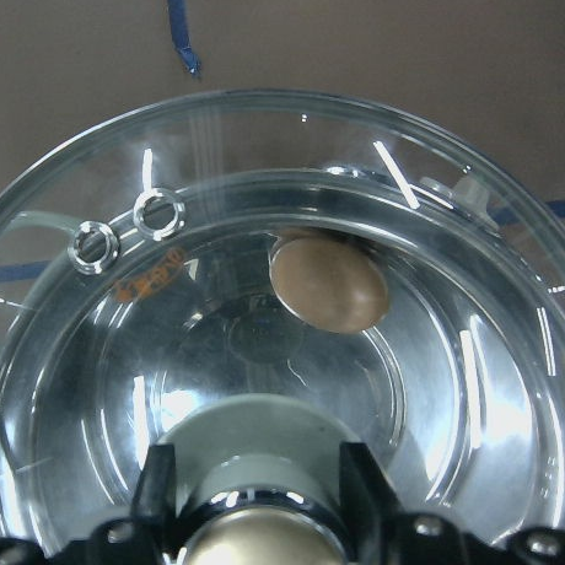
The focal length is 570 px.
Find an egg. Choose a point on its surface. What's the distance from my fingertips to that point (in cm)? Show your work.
Where the fingertips would meet: at (255, 476), depth: about 16.0 cm
Egg: at (327, 280), depth: about 26.0 cm
Ahead = object depth - fingertip depth = 26.0 - 16.0 = 10.0 cm
Right of the fingertips: about 4.0 cm
Down from the fingertips: about -5.3 cm
Total distance = sqrt(ahead^2 + right^2 + down^2) = sqrt(10.0^2 + 4.0^2 + (-5.3)^2) = 12.0 cm
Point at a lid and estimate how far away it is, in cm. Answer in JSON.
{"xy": [39, 380], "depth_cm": 22.6}
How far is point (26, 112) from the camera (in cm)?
34.2
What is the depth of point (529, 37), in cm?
31.1
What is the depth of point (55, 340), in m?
0.223
